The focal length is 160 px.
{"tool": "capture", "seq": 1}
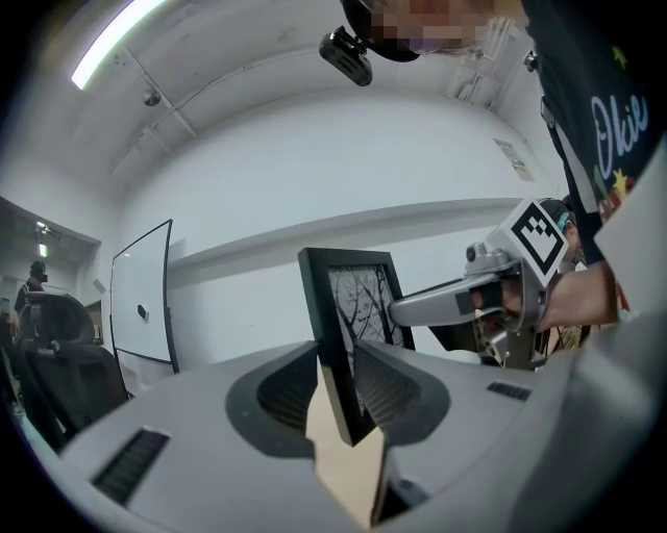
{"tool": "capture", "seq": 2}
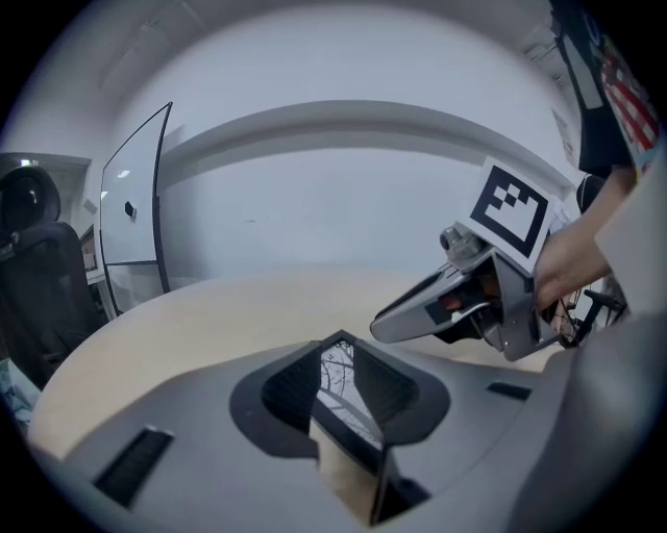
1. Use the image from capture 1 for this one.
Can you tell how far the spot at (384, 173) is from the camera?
approx. 809 mm
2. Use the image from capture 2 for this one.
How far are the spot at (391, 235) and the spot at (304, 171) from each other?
approx. 527 mm
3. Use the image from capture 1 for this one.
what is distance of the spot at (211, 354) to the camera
approx. 870 mm
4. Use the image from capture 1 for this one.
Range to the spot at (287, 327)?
approx. 857 mm
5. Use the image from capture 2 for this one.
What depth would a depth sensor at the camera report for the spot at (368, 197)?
approx. 696 mm
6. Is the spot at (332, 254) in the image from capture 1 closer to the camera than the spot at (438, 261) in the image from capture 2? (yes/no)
yes
